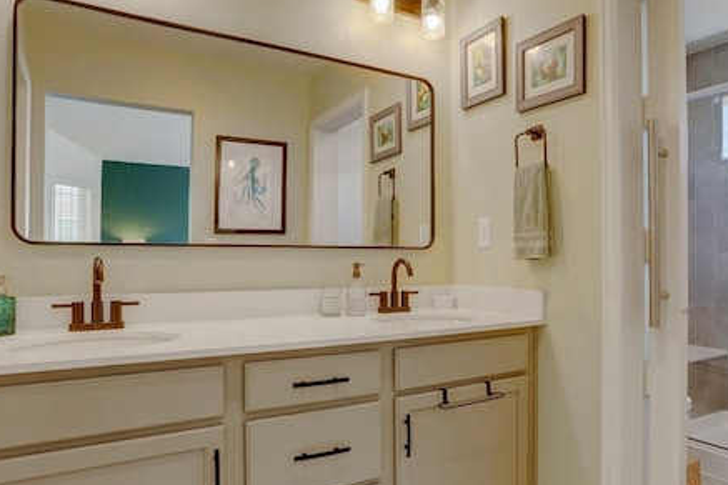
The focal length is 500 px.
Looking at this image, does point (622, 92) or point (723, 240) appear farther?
point (723, 240)

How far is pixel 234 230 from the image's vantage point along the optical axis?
1979 mm

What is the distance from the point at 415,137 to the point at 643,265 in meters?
1.17

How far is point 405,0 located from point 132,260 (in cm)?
164

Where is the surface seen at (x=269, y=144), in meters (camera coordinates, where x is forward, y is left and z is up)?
(2.04, 0.37, 0.39)

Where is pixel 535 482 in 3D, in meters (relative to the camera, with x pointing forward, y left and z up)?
(1.88, -0.67, -0.94)

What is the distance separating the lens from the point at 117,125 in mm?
1824

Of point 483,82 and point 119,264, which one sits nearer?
point 119,264

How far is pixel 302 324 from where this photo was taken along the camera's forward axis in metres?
1.82

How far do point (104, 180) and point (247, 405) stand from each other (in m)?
0.93

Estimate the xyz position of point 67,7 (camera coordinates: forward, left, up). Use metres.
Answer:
(1.77, 0.96, 0.77)

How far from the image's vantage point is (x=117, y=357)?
1.24 metres

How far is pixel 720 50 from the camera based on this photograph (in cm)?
304

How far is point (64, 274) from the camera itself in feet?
5.65

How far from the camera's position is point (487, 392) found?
5.85ft

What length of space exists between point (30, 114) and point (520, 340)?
1836 millimetres

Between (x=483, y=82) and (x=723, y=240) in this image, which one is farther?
(x=723, y=240)

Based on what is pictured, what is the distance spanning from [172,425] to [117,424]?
0.13 m

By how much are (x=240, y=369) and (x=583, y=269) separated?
120cm

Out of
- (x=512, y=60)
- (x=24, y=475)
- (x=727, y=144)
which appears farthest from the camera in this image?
(x=727, y=144)

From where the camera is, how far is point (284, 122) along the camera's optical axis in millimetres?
2083

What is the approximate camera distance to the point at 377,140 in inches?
90.0

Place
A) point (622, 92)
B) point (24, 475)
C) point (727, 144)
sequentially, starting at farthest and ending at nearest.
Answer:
point (727, 144)
point (622, 92)
point (24, 475)
